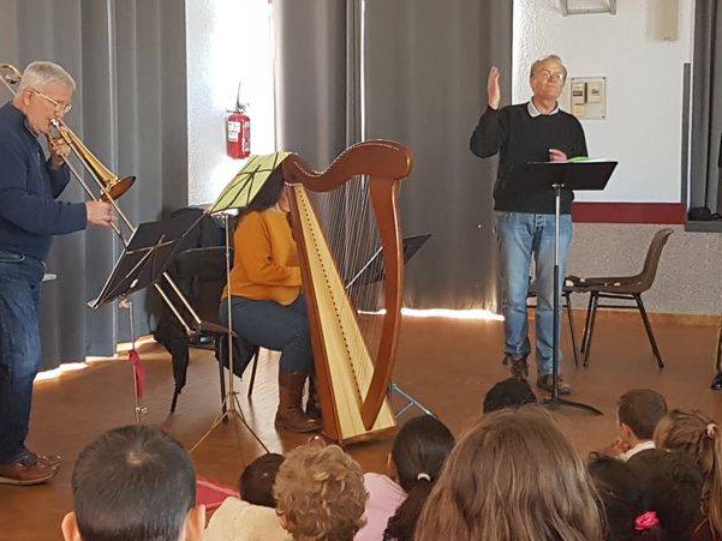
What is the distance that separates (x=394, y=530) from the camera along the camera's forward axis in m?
2.22

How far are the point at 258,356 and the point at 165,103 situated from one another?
1638 mm

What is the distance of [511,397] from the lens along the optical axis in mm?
3096

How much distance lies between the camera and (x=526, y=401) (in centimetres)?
312

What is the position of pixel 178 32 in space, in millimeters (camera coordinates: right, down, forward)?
(-1069, -1393, 6515)

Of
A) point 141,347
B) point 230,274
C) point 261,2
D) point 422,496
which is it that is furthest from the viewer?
point 261,2

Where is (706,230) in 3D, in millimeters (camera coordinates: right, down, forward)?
(2095, -240, 6705)

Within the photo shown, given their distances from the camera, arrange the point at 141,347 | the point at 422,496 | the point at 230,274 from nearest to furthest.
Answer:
the point at 422,496
the point at 230,274
the point at 141,347

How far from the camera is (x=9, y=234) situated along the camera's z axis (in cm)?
382

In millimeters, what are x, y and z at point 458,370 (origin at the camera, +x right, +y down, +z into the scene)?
(491, 501, 5634)

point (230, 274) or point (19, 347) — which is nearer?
point (19, 347)

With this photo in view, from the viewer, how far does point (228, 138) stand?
7.32 metres

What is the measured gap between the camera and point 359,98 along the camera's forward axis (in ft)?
23.8

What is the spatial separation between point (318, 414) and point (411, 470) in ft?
7.24

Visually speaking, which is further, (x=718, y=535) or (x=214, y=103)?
(x=214, y=103)

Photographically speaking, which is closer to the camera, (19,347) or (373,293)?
(19,347)

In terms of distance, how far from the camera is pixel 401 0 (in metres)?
7.06

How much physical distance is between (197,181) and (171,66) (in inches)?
33.8

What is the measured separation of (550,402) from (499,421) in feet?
11.1

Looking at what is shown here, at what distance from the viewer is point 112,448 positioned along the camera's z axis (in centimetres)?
153

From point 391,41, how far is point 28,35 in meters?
2.59

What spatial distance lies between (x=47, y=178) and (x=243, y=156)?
3423 mm

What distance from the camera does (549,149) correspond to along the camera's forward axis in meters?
5.01
